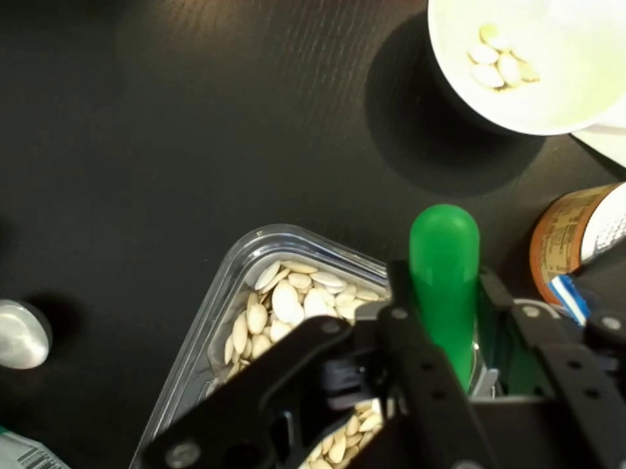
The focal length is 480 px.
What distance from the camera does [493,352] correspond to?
13.6 centimetres

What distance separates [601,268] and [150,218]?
0.809ft

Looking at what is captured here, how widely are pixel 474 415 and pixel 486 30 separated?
0.855 feet

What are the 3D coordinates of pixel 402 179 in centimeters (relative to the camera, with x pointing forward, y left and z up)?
(29.0, -5.5, 3.4)

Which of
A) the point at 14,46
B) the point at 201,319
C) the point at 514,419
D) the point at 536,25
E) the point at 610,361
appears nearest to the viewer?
the point at 514,419

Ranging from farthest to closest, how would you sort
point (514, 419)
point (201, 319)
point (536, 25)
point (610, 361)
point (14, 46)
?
point (14, 46) → point (536, 25) → point (201, 319) → point (610, 361) → point (514, 419)

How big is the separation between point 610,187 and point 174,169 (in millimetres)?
243

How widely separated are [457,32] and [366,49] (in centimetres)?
5.4

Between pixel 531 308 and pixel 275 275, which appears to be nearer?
pixel 531 308

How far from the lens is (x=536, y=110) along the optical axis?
0.858 ft

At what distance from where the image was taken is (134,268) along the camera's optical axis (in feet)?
0.964

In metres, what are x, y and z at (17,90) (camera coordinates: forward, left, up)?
(0.295, 0.171, 0.084)

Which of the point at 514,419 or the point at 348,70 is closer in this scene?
the point at 514,419

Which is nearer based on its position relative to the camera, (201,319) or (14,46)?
(201,319)

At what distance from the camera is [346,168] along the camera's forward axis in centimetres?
29.0

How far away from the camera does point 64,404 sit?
295 mm

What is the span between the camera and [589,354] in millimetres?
97

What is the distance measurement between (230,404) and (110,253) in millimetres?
225

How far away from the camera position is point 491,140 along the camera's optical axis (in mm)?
288

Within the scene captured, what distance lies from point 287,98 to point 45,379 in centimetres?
21.9

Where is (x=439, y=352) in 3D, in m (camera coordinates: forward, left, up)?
(0.100, -0.027, -0.025)

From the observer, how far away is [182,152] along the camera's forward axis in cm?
29.3

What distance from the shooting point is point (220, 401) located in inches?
3.77
